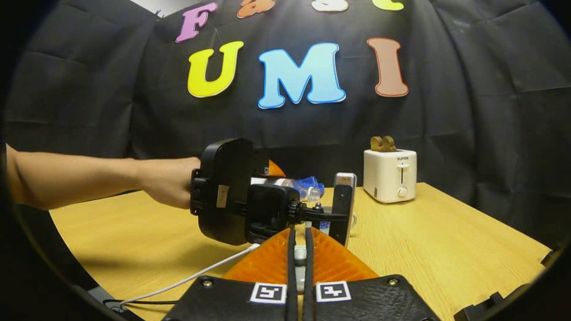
camera depth of the point at x=282, y=112 = 78 cm
closer to viewer the point at x=339, y=119 vs the point at x=211, y=157 = the point at x=211, y=157
the point at x=363, y=83 distance from viewpoint = 70 cm
camera range to the point at x=345, y=86 = 72 cm
